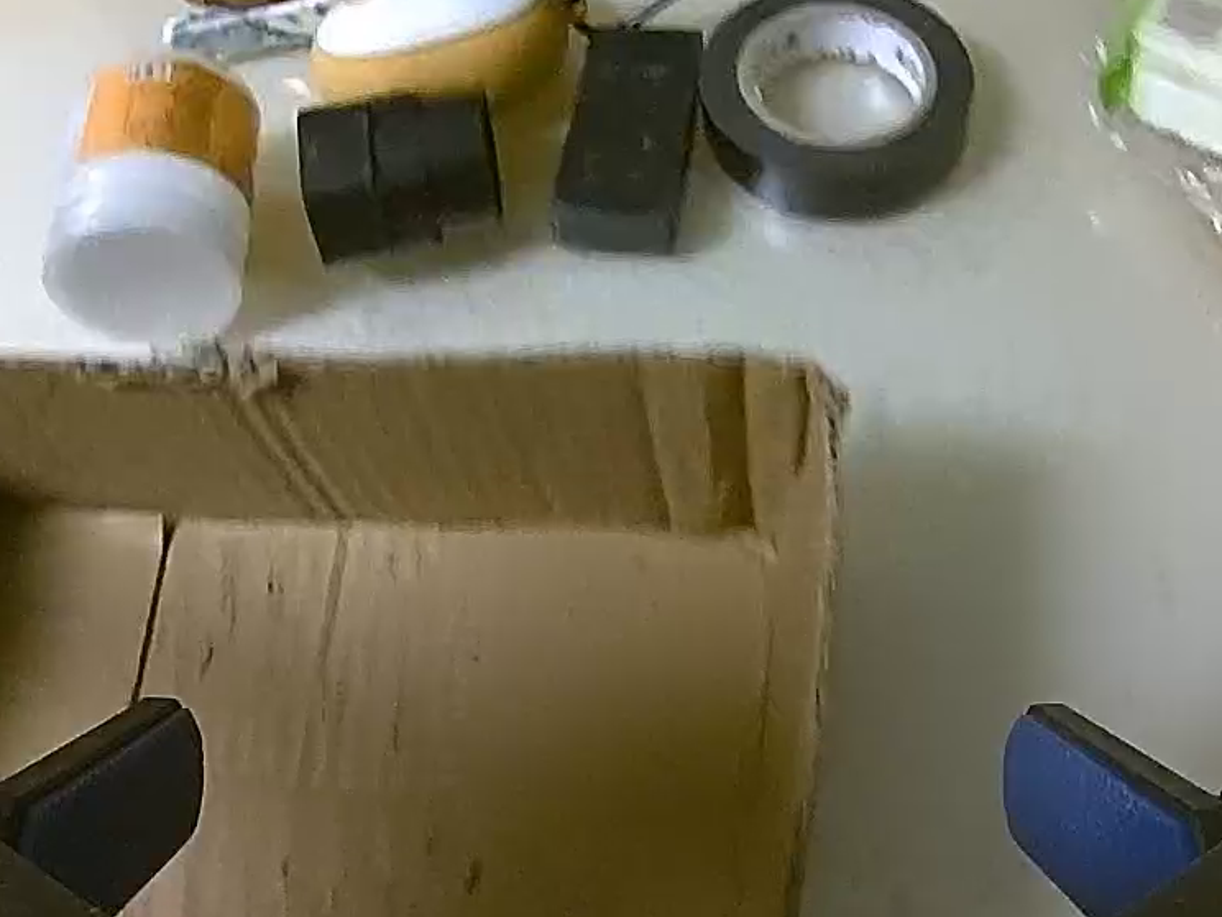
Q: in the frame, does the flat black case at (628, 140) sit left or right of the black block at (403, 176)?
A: right
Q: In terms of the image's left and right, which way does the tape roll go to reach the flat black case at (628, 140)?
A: left
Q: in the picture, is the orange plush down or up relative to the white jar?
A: up
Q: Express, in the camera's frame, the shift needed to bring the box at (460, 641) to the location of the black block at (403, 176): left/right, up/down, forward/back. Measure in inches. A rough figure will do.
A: 1 left, 4 up, 1 forward
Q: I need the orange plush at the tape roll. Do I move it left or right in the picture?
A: right
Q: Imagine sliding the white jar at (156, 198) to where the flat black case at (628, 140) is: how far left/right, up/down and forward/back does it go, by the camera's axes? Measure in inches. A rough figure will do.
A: 4 right, 1 up, 1 forward
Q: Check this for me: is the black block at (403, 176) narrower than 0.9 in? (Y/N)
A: N
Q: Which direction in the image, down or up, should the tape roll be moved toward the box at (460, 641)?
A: down
